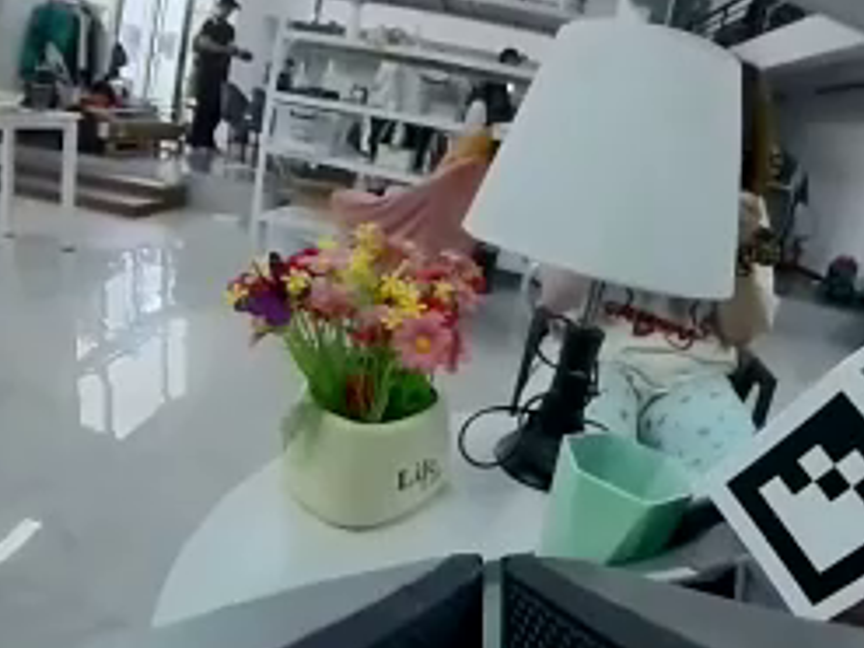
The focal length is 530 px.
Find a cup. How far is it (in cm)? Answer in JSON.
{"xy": [620, 499], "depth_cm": 22.8}
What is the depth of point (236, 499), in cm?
33.5
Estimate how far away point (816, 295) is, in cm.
492.3
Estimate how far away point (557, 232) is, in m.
0.33
